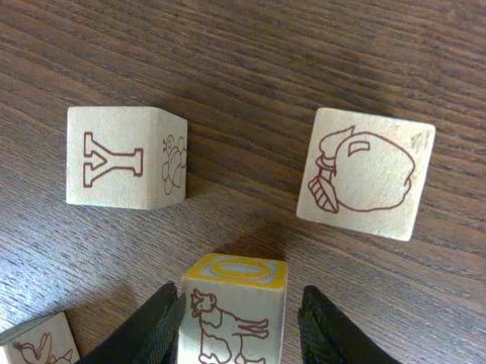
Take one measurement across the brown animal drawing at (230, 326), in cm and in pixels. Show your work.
Real size ≈ 1.9 cm
Edges: (199, 326), (267, 326)
Apparent size = 267 - 199 = 68 px
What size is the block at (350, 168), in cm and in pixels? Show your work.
Real size ≈ 2.9 cm
Edges: (307, 159), (423, 184)
Apparent size = √((423 - 307)² + (184 - 159)²) = 119 px
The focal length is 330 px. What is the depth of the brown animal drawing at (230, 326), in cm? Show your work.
Depth = focal length · real size / apparent size = 330 · 1.9 / 68 = 9.2 cm
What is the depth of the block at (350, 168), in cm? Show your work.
Depth = focal length · real size / apparent size = 330 · 2.9 / 119 = 8.0 cm
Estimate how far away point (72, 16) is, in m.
0.134
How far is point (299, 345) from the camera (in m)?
0.120
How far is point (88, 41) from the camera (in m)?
0.133
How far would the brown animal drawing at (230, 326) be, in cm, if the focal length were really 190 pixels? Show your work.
Depth = focal length · real size / apparent size = 190 · 1.9 / 68 = 5.3 cm
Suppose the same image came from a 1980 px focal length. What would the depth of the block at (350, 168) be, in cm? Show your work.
Depth = focal length · real size / apparent size = 1980 · 2.9 / 119 = 48.3 cm
